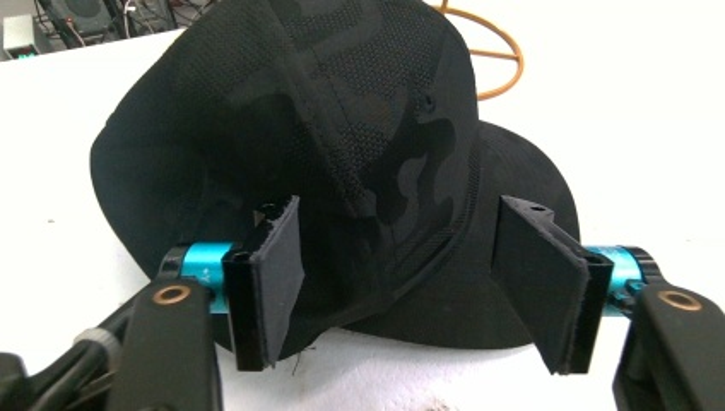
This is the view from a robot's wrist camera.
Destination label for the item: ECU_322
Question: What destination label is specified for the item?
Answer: ECU_322

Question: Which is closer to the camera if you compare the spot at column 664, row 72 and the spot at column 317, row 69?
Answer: The spot at column 317, row 69

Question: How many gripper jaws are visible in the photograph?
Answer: Two jaws

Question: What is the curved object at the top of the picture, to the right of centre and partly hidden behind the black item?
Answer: It is a thin, orange-brown, rounded loop with a bar across it.

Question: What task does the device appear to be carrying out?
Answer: It appears to be positioning its gripper to grasp or handle a piece of black headwear.

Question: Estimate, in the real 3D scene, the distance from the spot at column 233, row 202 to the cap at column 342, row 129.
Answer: 0.052 meters

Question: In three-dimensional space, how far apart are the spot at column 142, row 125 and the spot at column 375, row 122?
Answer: 0.091 meters

